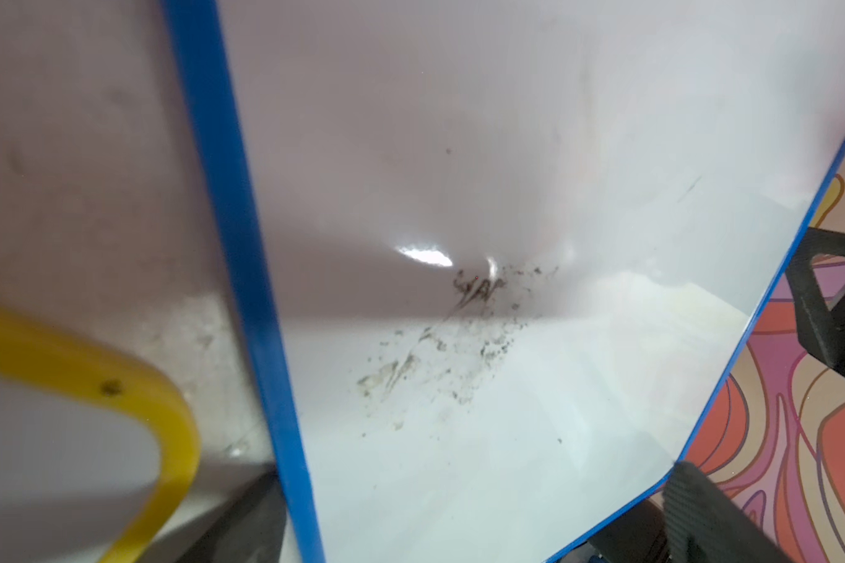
* **the whiteboard at (542, 98) from gripper fingertips (cm):** 8
* **the yellow board at (47, 356) sideways distance from gripper (cm):** 5 left
* **Up/down to aim the gripper at the yellow board at (47, 356) (camera frame):** up
* **the yellow board at (47, 356) depth from viewpoint (cm):** 5
